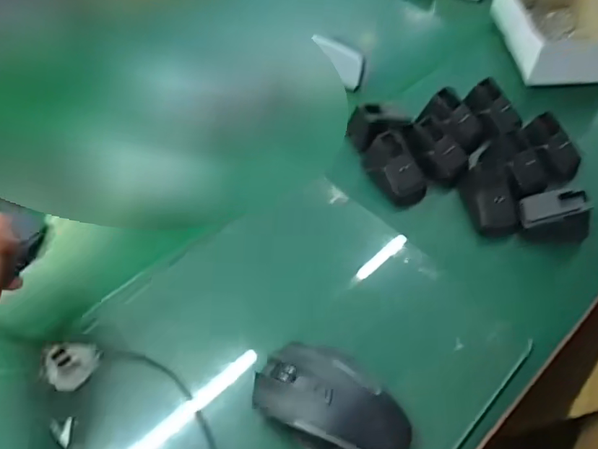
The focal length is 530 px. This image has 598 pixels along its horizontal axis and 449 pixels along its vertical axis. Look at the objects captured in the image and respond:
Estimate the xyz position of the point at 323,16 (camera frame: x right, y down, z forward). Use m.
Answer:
(0.039, -0.298, 0.779)

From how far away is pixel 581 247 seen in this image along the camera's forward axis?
484 millimetres

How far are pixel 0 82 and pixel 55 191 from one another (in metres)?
0.150

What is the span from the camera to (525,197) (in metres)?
0.497

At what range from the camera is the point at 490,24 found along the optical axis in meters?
0.679

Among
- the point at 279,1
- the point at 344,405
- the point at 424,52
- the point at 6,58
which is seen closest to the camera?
the point at 344,405

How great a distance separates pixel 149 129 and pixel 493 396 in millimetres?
440

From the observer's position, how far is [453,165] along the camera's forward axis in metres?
0.513

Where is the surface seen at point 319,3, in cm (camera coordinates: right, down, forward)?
(3.3, -31.7, 77.9)

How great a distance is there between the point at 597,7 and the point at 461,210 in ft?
1.102

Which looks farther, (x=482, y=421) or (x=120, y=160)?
(x=120, y=160)

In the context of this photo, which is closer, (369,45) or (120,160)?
(120,160)

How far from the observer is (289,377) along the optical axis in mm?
385

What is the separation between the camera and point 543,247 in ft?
1.574

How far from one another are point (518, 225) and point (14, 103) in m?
0.507

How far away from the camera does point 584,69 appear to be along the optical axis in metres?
0.593

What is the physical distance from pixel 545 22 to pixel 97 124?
55.9 cm

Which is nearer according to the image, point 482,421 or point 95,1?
point 482,421

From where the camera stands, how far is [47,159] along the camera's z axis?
53.6 cm

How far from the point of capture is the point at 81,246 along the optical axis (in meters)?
0.521

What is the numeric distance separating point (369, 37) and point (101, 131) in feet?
1.234

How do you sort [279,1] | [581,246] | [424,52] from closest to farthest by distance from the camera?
[581,246]
[424,52]
[279,1]

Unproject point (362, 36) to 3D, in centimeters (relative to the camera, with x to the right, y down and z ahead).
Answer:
(9.2, -26.1, 74.3)
